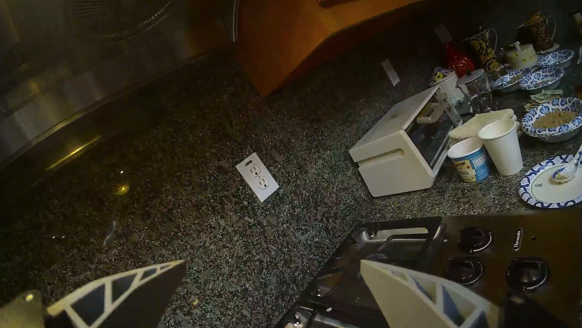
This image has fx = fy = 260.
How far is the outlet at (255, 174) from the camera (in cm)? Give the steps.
True size ≈ 11.1 cm
Edges: (245, 159), (270, 194)
Apparent size = √((270 - 245)² + (194 - 159)²) = 43 px
Distance from the camera = focal length · true size / apparent size = 260 · 11.1 / 43 = 67.1 cm
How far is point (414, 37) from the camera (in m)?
1.207
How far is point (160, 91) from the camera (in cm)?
55.1
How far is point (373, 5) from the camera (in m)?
0.543
